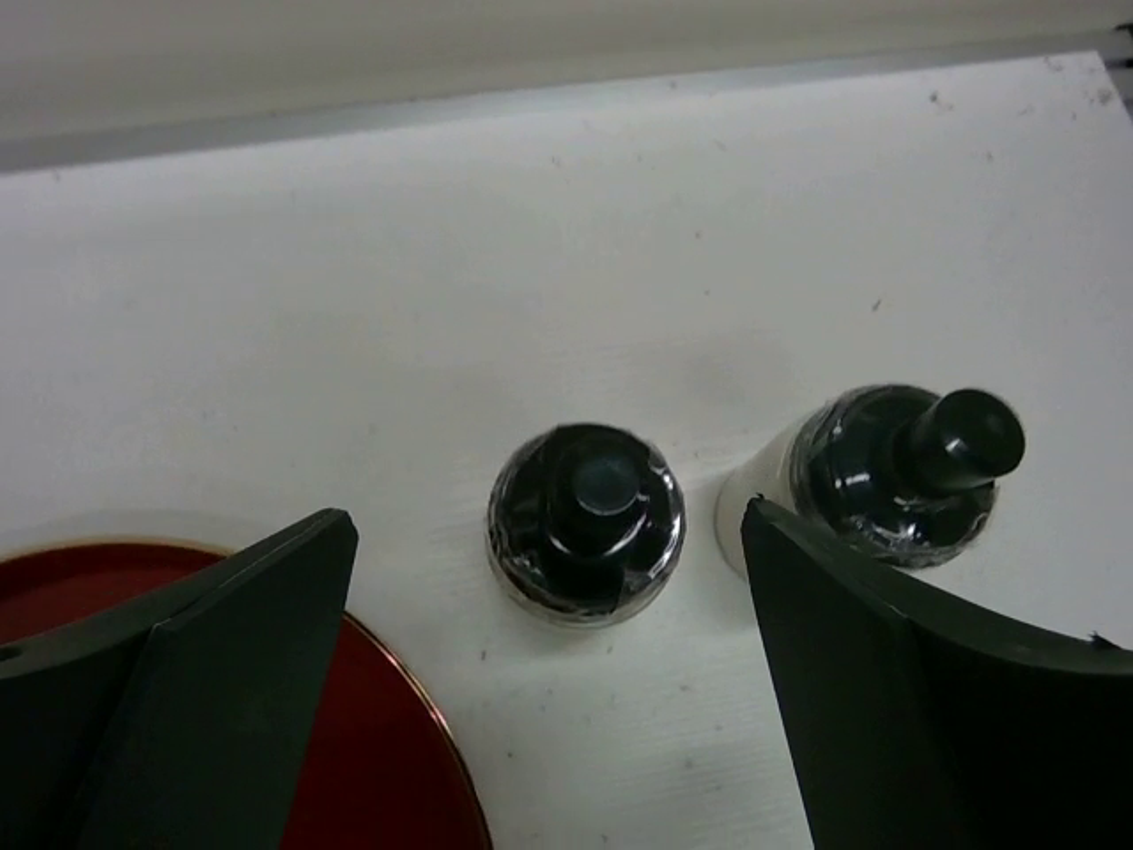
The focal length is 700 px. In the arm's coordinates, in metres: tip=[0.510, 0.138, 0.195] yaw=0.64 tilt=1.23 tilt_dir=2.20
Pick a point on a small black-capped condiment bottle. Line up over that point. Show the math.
Small black-capped condiment bottle: pixel (588, 503)
Spot straight below the gripper: (547, 560)
Gap right in the picture ≈ 0.010 m
Gap up in the picture ≈ 0.008 m
Picture right, in the arm's axes = (cos(yaw), sin(yaw)) = (cos(0.64), sin(0.64)) = (0.802, 0.597)
Picture up, in the arm's axes = (-sin(yaw), cos(yaw)) = (-0.597, 0.802)
Move = gap right × picture right + gap up × picture up = 0.010 × (0.802, 0.597) + 0.008 × (-0.597, 0.802) = (0.003, 0.012) m
Target = tip + move = (0.510, 0.138) + (0.003, 0.012) = (0.513, 0.150) m
Distance to move = √(0.003² + 0.012²) = 0.012 m
Lined up to begin with (within 0.02 m)? 0.012 < 0.02, so yes
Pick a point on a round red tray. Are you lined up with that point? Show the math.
Round red tray: pixel (383, 783)
Spot straight below the gripper: (547, 560)
Gap right in the picture ≈ -0.065 m
Gap up in the picture ≈ -0.067 m
Picture right, in the arm's axes = (cos(yaw), sin(yaw)) = (cos(0.64), sin(0.64)) = (0.802, 0.597)
Picture up, in the arm's axes = (-sin(yaw), cos(yaw)) = (-0.597, 0.802)
Move = gap right × picture right + gap up × picture up = -0.065 × (0.802, 0.597) + (-0.067) × (-0.597, 0.802) = (-0.012, -0.093) m
Target = tip + move = (0.510, 0.138) + (-0.012, -0.093) = (0.498, 0.045) m
Distance to move = √((-0.012)² + (-0.093)²) = 0.094 m
Lined up (within 0.02 m)? 0.094 ≥ 0.02, so no
